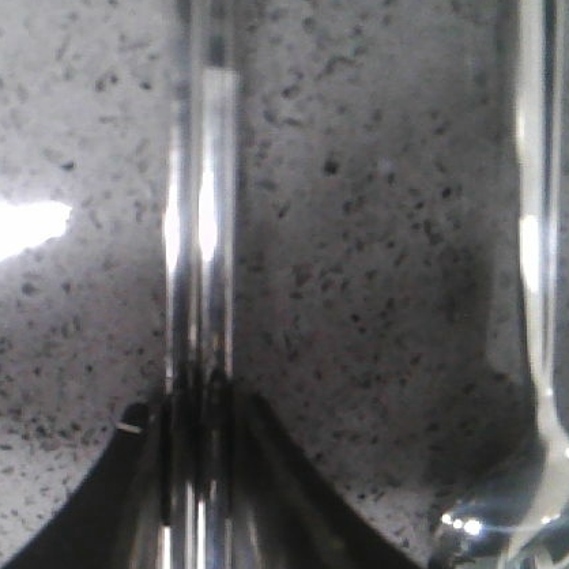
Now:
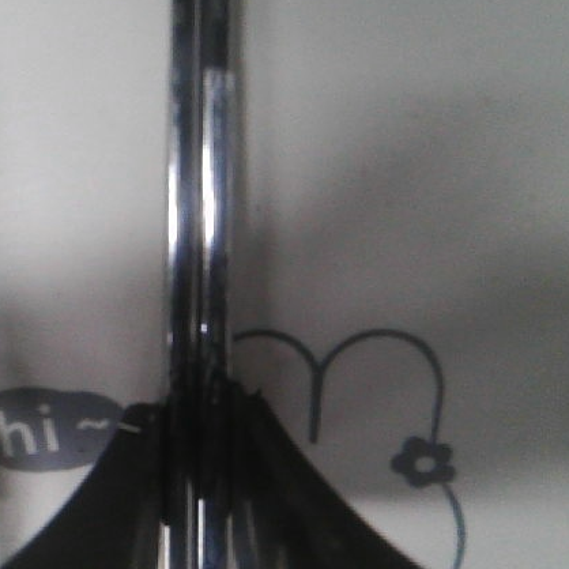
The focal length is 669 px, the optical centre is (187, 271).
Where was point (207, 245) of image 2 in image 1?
moved
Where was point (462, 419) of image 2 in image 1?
out of view
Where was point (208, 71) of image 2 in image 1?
moved
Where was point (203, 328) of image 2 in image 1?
moved
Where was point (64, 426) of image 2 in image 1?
out of view
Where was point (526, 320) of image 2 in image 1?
out of view
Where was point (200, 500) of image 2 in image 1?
moved
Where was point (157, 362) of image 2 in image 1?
moved
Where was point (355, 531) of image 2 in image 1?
on the gripper
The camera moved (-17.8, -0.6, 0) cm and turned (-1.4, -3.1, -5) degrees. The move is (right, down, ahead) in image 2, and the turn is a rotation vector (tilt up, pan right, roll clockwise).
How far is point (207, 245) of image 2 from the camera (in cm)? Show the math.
Same point in image 1: it moved, so can't triangulate
Estimated depth: about 11.2 cm
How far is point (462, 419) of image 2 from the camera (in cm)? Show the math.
Same point in image 1: out of view, so can't triangulate
Estimated depth: about 12.5 cm
